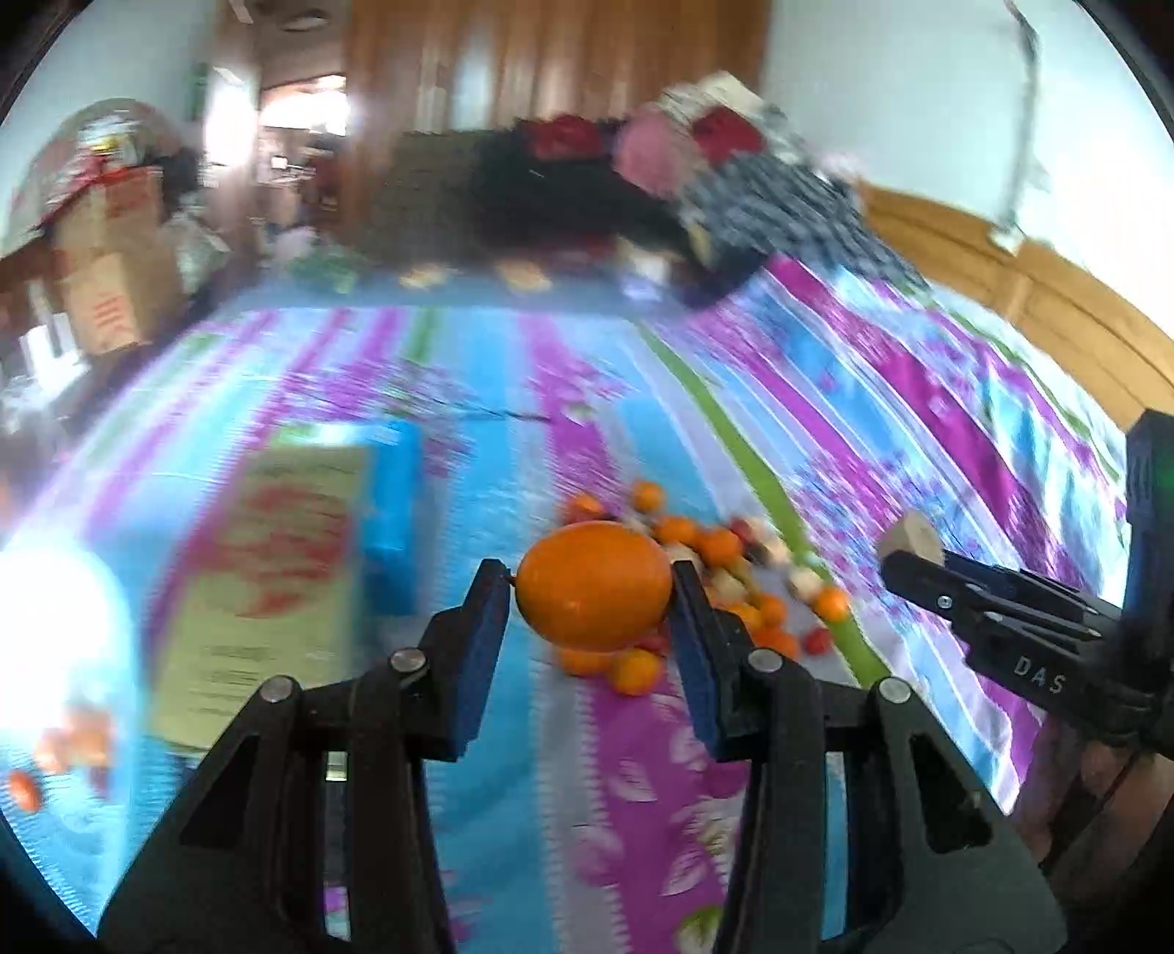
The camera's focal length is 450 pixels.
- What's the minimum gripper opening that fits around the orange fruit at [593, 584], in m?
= 0.038
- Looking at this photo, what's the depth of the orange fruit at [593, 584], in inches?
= 3.9
